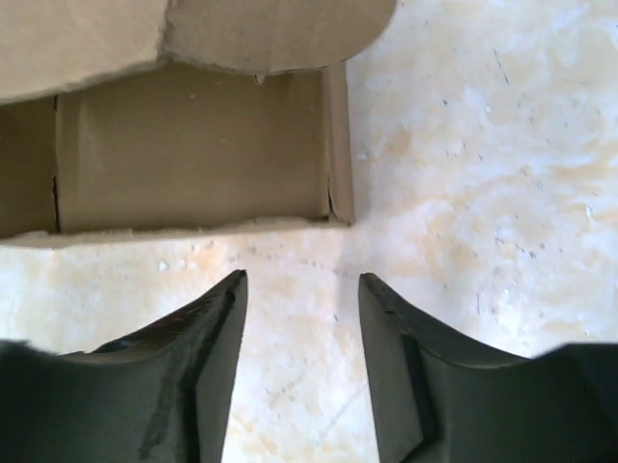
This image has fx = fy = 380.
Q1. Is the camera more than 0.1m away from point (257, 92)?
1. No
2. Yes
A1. 2

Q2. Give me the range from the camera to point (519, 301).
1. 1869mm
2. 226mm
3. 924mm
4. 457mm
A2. 2

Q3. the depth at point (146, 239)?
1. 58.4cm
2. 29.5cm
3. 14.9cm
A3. 2

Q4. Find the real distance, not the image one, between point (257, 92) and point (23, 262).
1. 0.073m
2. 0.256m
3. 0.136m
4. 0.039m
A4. 2

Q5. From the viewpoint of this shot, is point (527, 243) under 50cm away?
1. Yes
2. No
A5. 1

